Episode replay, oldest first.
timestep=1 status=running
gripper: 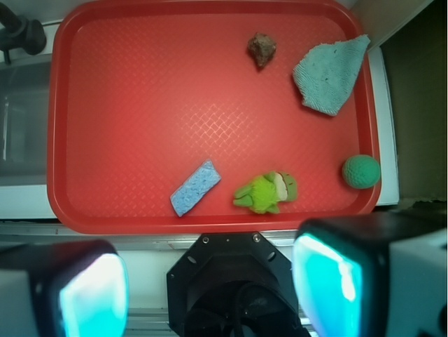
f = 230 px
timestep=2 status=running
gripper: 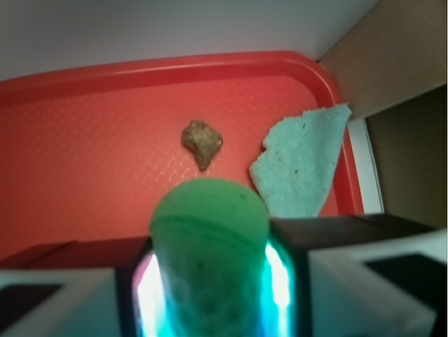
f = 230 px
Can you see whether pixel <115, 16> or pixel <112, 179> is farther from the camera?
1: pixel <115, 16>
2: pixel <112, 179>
2
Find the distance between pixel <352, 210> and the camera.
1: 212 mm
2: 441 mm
1
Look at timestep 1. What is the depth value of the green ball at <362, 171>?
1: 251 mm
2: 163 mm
1
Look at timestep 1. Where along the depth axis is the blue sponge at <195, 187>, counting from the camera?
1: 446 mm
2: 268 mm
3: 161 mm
2
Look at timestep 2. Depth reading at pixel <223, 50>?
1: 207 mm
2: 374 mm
1
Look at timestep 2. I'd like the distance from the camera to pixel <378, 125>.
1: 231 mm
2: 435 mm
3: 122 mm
1
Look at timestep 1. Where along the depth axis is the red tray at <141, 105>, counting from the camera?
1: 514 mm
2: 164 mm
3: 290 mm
3
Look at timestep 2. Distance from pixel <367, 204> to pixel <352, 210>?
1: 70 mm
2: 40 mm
2
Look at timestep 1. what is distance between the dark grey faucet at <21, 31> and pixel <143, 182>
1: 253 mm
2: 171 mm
1
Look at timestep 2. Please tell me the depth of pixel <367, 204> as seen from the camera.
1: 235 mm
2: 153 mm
1
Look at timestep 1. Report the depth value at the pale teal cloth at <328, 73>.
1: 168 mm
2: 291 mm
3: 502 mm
2
